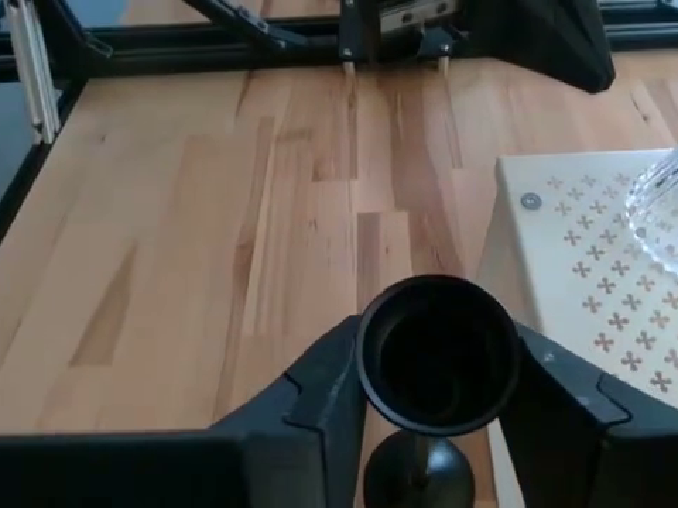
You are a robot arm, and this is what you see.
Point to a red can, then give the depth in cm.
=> I can't find the red can in this picture.
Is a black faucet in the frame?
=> No
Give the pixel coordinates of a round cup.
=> [372, 359]
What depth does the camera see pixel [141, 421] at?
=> The camera is 33.0 centimetres from pixel [141, 421].
